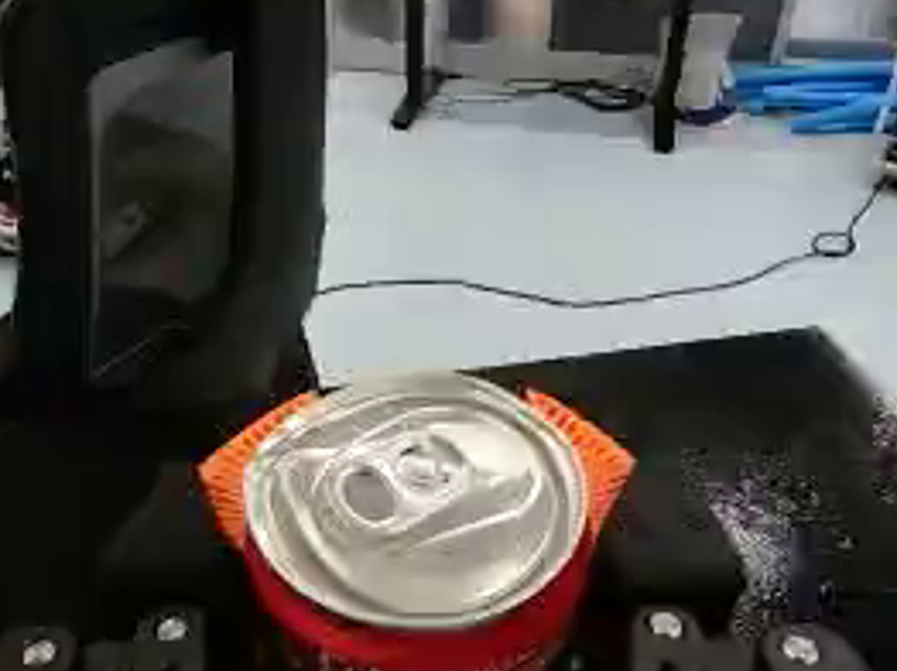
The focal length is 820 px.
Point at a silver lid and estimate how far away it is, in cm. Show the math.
Pixel: (415, 498)
Opposite edges: (248, 501), (583, 501)
Size in pixels = 583 - 248 = 335 px
True size: about 5.5 cm
Distance from the camera = focal length * true size / size in pixels = 820 * 5.5 / 335 = 13.5 cm
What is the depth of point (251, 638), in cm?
14.8
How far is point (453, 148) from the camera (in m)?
2.780
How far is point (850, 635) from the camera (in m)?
0.288
